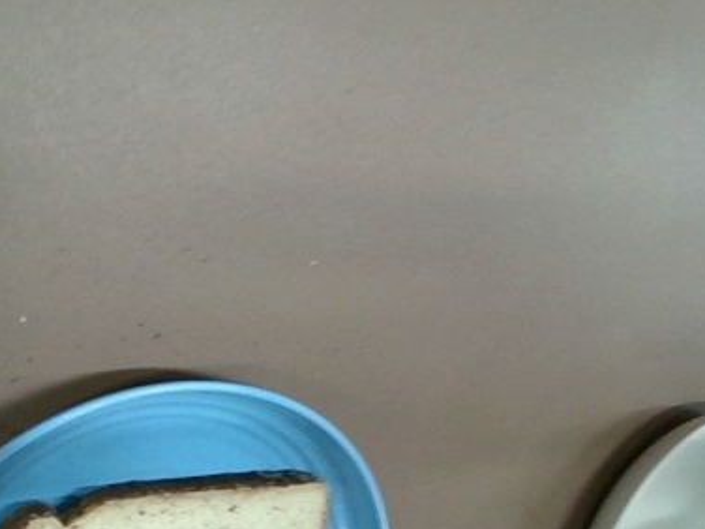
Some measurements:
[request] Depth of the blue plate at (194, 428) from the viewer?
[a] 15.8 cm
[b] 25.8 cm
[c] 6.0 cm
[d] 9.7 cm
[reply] [b]
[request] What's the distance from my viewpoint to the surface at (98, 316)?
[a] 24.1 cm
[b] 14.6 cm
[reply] [a]
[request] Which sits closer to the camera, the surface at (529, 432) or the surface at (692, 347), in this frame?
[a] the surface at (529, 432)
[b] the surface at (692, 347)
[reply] [a]
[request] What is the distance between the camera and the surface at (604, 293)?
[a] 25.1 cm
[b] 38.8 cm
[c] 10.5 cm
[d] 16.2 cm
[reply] [b]
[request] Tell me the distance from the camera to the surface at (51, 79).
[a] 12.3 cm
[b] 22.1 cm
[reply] [b]
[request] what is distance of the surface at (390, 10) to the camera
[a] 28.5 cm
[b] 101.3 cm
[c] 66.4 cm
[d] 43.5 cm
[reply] [a]
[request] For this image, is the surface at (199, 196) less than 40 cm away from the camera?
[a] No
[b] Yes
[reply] [b]
